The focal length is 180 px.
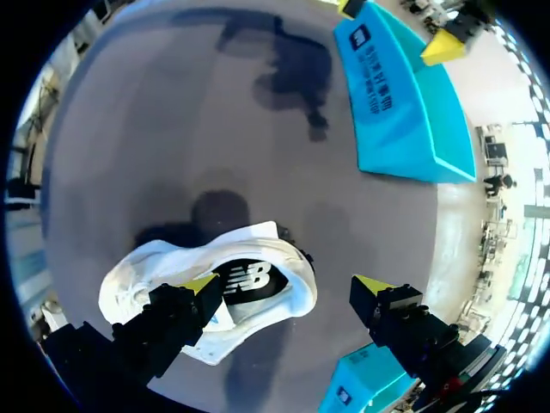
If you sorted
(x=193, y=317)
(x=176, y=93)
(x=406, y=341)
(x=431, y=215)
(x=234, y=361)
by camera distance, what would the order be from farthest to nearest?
1. (x=431, y=215)
2. (x=234, y=361)
3. (x=176, y=93)
4. (x=193, y=317)
5. (x=406, y=341)

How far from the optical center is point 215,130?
20.5cm

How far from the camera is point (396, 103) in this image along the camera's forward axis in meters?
0.179

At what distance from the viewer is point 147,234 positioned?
182 mm

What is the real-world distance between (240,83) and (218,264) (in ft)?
0.792

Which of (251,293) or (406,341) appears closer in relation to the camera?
(406,341)

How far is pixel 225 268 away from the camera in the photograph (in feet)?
0.595

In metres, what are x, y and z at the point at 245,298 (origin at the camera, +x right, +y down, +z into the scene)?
(-0.047, 0.097, 0.182)

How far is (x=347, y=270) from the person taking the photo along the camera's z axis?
28.2cm

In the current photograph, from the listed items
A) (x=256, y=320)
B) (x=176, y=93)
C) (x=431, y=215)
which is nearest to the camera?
(x=256, y=320)

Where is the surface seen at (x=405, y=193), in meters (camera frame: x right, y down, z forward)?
(0.250, -0.039, 0.325)

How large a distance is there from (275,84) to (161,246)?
273mm

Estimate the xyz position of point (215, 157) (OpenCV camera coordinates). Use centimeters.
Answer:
(-9.0, -6.8, 20.7)

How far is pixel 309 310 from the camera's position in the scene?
13.4 cm

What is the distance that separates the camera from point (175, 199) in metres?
0.194

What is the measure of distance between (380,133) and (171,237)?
31.7cm

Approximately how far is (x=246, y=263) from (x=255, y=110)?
0.650ft

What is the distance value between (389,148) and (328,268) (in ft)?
0.655

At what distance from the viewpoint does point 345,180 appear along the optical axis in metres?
0.270

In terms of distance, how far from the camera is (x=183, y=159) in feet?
0.636

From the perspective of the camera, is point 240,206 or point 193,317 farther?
point 240,206

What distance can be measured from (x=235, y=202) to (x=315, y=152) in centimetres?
13.4

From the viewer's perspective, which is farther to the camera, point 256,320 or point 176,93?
point 176,93
